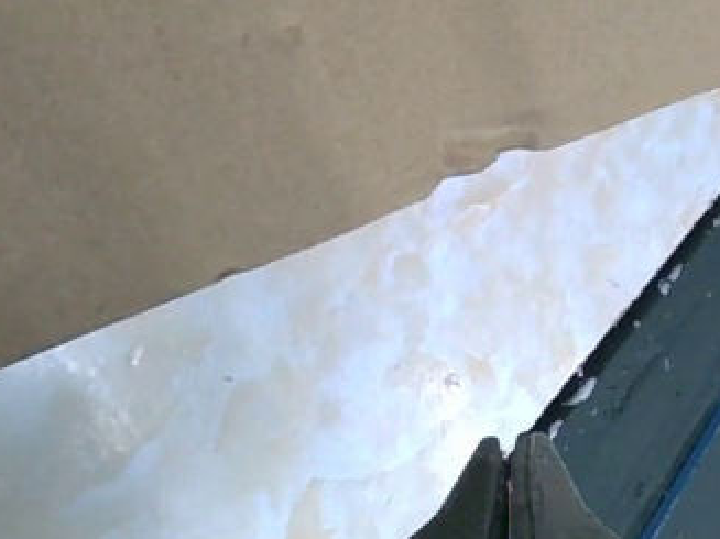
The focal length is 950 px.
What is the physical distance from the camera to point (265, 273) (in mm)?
195

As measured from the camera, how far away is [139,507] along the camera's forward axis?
17.5 centimetres

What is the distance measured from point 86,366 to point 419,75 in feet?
0.333

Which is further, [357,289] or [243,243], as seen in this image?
[357,289]

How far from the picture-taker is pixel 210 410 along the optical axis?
0.186m

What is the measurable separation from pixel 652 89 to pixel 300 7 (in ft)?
0.490

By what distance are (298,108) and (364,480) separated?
0.082 m

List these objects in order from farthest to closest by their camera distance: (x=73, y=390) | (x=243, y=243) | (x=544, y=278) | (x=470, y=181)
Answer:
(x=544, y=278)
(x=470, y=181)
(x=243, y=243)
(x=73, y=390)

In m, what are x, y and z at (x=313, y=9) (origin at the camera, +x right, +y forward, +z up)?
(-0.008, 0.201, 0.053)

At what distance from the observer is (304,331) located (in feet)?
0.663

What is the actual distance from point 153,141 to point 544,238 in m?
0.124

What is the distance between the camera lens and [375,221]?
0.217 metres

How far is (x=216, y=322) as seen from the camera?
0.613 feet

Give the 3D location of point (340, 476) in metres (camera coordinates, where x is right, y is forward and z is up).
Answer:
(-0.004, 0.209, -0.045)

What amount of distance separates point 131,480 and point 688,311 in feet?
0.706

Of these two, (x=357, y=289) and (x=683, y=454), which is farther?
(x=683, y=454)

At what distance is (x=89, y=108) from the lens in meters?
0.168

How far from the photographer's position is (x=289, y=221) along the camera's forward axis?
19.9cm

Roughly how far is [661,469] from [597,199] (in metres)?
0.097

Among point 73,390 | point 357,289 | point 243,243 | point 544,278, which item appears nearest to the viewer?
point 73,390

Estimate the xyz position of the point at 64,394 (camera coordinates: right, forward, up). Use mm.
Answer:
(-48, 166, -21)

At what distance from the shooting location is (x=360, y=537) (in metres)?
0.213

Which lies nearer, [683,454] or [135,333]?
[135,333]
